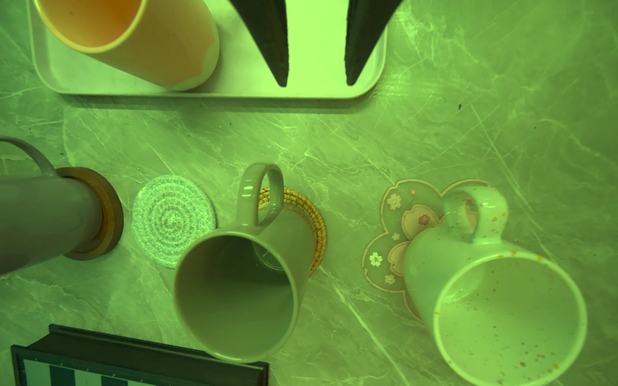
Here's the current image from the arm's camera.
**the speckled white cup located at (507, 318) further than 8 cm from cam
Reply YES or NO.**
YES.

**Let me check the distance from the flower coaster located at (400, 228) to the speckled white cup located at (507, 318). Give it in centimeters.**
11

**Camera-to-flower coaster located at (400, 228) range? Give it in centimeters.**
23

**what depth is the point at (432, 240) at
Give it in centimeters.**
18

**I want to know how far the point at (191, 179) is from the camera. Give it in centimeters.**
25

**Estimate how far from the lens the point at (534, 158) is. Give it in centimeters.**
21

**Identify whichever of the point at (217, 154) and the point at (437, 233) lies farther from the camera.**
point at (217, 154)

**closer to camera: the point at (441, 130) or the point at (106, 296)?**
point at (441, 130)

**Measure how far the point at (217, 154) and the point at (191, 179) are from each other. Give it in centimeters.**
4

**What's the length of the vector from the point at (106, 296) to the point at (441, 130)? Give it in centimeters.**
45

